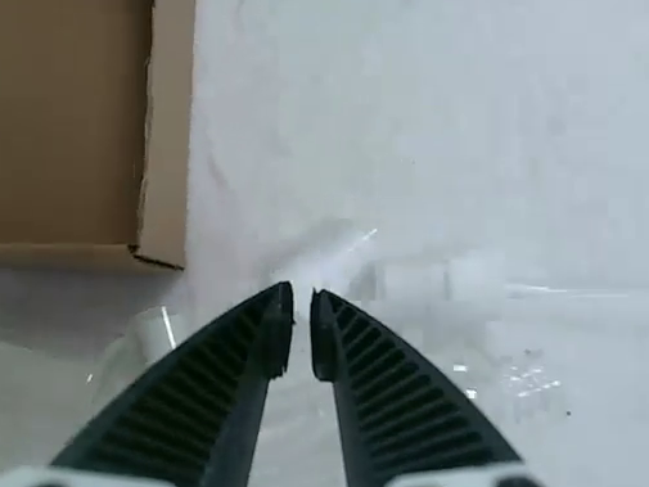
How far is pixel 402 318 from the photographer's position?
23.6 cm

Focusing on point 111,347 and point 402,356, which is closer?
point 402,356

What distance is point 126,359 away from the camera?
24.8 cm

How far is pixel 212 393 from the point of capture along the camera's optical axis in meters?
0.104

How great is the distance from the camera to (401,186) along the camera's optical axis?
249mm

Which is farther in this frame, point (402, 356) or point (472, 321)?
point (472, 321)

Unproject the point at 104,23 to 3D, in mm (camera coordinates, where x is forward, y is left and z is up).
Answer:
(273, 103, 103)

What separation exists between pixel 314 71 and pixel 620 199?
0.471 feet

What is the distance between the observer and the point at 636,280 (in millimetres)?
234

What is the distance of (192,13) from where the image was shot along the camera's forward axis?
0.883ft

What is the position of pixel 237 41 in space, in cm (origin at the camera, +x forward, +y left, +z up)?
(27.3, 4.1, 9.5)

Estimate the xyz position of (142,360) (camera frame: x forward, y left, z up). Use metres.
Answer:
(0.248, 0.077, -0.050)

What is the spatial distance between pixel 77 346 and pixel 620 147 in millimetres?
246

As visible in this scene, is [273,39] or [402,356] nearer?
[402,356]

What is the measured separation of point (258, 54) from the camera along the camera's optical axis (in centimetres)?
27.0

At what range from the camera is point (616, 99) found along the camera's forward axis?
25.1cm

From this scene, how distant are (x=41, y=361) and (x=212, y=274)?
0.265 ft

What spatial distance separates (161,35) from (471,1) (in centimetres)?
14.0

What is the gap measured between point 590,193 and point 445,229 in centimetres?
6.3

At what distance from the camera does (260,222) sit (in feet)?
0.829

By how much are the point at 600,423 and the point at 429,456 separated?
6.52 inches
